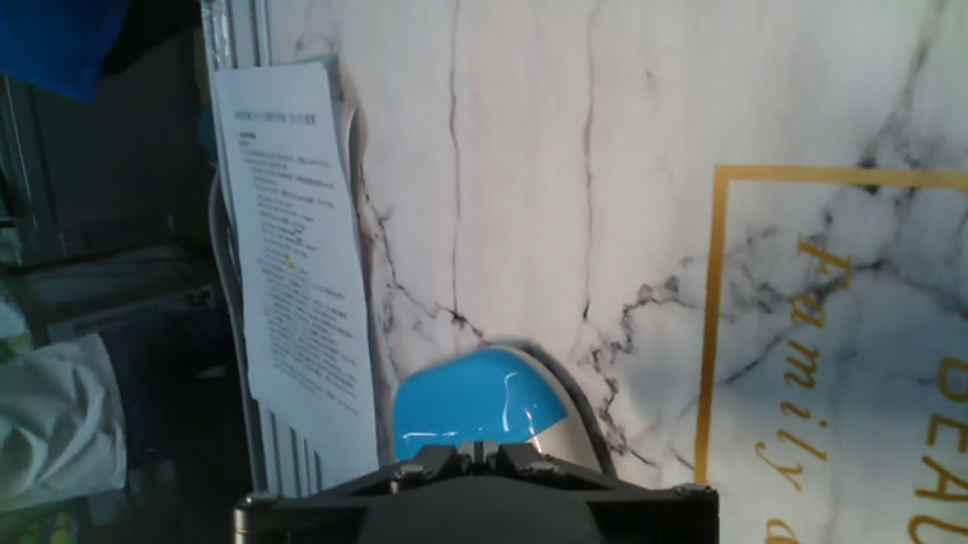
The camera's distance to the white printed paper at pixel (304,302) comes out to 52.3 centimetres.
